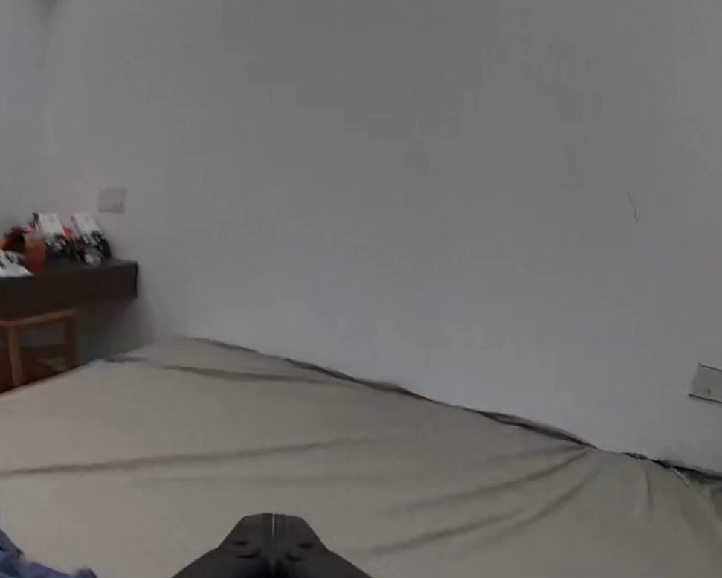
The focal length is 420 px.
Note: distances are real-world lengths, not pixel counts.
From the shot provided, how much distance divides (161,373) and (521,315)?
3.250 feet

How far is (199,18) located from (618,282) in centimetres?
158.9

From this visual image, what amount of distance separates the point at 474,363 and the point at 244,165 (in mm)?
928

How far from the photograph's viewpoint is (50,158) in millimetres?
1583

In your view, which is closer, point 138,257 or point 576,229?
point 576,229

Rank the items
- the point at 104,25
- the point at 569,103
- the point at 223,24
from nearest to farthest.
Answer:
the point at 569,103, the point at 223,24, the point at 104,25

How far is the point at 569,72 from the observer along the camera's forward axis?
100.4cm

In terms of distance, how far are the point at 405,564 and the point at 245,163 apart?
1201 millimetres

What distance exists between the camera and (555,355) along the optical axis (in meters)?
1.097

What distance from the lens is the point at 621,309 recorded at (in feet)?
3.376

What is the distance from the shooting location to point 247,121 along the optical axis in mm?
1285

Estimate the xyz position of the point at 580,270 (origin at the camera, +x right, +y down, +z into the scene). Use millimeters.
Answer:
(590, -63, 1057)

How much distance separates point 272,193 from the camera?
1289mm

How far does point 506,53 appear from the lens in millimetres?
1046

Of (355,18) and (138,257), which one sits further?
(138,257)

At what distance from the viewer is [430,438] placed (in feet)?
3.113

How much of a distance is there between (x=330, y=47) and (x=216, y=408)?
1089 mm

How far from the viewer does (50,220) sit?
1239 millimetres

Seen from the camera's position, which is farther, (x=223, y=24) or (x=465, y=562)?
(x=223, y=24)

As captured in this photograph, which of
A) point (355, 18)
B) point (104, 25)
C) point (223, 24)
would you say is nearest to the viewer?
point (355, 18)

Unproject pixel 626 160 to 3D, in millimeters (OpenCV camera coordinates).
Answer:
(722, -357, 988)

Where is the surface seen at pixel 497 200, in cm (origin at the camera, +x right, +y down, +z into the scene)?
(37.1, -24.0, 110.5)

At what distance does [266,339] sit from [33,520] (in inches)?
38.13
